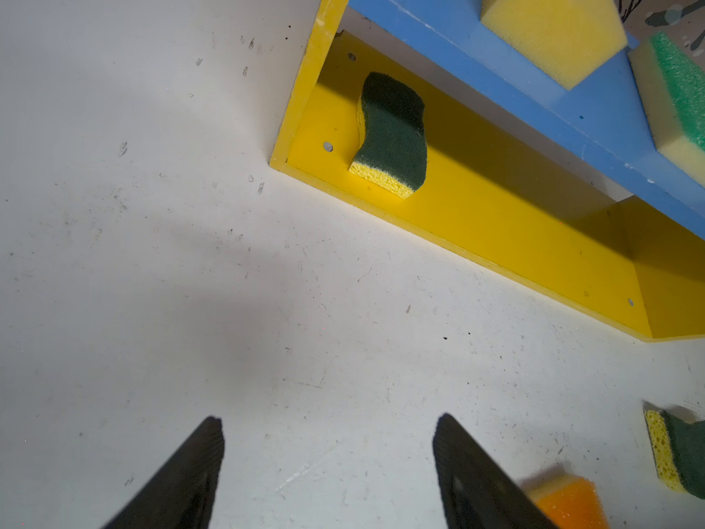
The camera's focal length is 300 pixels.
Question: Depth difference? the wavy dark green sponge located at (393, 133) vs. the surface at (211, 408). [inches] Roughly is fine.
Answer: 4 inches

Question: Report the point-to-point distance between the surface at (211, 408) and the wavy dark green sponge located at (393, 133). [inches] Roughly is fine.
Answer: 10 inches

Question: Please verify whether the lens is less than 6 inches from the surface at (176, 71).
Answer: No

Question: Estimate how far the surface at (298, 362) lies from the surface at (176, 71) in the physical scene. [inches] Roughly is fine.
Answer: 10 inches

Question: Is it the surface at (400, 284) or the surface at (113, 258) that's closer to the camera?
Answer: The surface at (113, 258)

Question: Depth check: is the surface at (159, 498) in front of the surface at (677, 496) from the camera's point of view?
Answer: Yes

